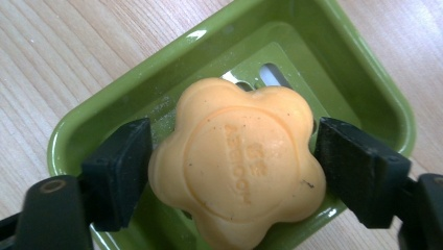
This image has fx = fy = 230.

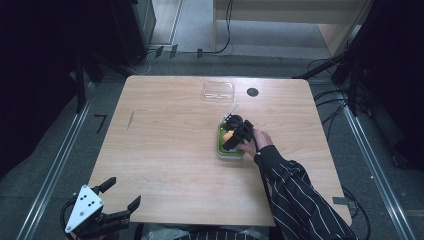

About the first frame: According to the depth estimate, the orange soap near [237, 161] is 6.6 centimetres from the camera.
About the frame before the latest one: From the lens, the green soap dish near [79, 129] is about 8.2 centimetres away.
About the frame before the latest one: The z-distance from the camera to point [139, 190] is 8.0 centimetres.
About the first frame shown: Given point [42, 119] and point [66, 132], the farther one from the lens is point [42, 119].
